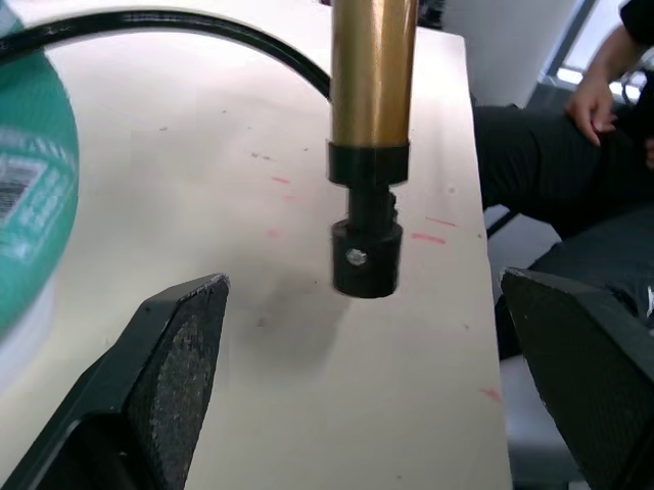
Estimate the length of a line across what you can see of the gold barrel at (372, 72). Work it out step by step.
True span: about 2.4 cm
Edges: (332, 72), (411, 73)
Span in the image = sqrt((411 - 332)^2 + (73 - 72)^2) = 79 px
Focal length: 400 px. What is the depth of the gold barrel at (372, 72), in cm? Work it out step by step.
Distance = focal length * true span / span in the image = 400 * 2.4 / 79 = 12.2 cm
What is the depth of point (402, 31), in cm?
11.7
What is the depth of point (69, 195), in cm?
14.1
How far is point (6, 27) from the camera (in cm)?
13.0
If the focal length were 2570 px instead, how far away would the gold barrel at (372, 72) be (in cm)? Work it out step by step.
Distance = focal length * true span / span in the image = 2570 * 2.4 / 79 = 78.1 cm
